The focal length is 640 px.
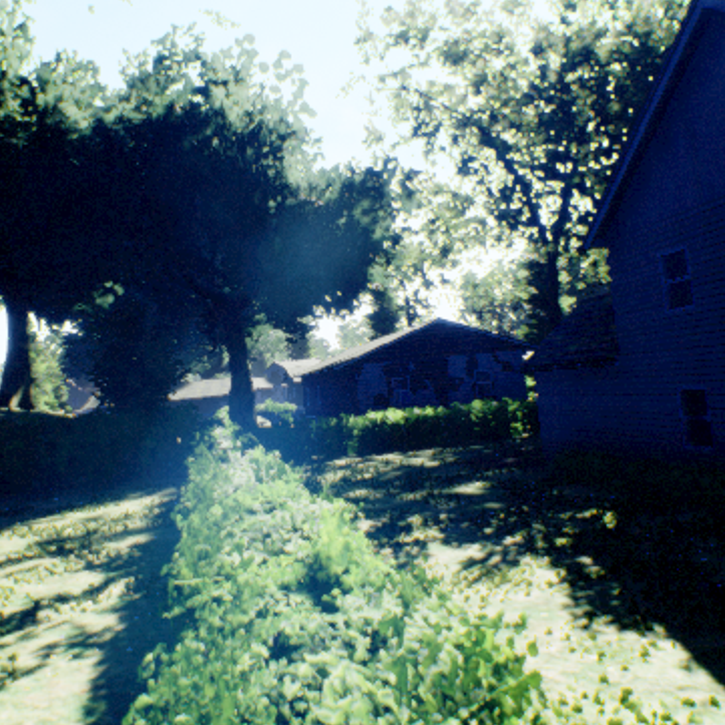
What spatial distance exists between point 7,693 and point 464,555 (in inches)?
319

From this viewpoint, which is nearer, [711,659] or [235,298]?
[711,659]

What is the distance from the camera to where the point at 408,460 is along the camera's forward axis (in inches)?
1084

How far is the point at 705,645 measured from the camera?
8.22m

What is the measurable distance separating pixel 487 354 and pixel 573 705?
33.1 m

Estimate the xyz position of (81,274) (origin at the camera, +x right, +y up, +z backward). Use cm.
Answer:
(-2098, 658, -4522)

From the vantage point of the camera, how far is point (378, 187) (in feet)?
121

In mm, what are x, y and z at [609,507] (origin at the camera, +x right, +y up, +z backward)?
(5645, -3360, -16041)

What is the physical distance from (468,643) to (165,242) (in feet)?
136

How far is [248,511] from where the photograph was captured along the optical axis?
22.2 ft

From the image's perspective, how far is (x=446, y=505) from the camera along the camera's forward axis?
57.8 feet

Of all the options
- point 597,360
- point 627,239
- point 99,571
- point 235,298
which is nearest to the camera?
point 99,571

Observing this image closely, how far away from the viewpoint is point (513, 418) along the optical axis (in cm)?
3382

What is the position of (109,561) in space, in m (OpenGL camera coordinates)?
(-5.71, -4.45, -13.90)

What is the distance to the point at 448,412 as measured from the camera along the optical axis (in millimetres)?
32851

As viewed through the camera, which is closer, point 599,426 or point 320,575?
point 320,575

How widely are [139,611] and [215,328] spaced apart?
42509 millimetres

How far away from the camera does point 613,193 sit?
18499 millimetres

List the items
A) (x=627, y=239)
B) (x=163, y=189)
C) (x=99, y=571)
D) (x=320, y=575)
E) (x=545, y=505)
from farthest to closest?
(x=163, y=189) → (x=627, y=239) → (x=545, y=505) → (x=99, y=571) → (x=320, y=575)

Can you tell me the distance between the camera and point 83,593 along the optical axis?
11496 millimetres

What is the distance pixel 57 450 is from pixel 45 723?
22.6 meters

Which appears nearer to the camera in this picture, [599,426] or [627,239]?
[627,239]

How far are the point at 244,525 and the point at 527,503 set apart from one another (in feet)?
40.8
